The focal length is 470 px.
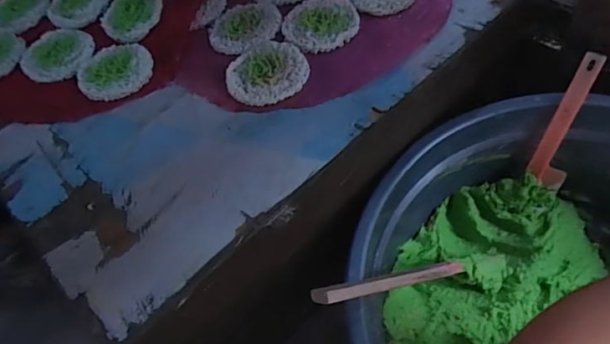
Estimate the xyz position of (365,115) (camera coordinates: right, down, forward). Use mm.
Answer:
(54, -50, 423)

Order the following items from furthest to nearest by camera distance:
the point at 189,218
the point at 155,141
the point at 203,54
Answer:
the point at 203,54, the point at 155,141, the point at 189,218

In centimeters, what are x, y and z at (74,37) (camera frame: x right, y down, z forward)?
(-25.4, -14.9, 53.8)

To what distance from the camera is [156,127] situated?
0.458 meters

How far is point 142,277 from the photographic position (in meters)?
0.362

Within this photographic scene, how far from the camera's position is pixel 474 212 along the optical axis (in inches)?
21.23

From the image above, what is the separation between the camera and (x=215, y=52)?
50.1 cm

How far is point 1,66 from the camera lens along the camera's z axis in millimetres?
521

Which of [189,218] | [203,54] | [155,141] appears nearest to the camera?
[189,218]

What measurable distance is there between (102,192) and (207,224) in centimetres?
10.9

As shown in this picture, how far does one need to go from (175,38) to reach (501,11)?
33.9 centimetres

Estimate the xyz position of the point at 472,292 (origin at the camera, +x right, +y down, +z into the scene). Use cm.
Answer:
(18.4, 13.2, 50.6)

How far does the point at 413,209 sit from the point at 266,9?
0.888 feet

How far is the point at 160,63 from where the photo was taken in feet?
1.659

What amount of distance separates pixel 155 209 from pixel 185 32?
0.217 metres

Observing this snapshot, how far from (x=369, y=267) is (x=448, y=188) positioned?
0.159 metres

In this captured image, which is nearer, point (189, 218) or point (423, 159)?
point (189, 218)

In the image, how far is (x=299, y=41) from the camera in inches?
19.09

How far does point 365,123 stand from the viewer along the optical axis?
418mm

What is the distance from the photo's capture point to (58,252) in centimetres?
38.9

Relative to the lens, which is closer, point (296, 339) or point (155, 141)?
point (155, 141)

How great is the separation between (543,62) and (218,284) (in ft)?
1.506

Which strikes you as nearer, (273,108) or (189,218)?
(189,218)
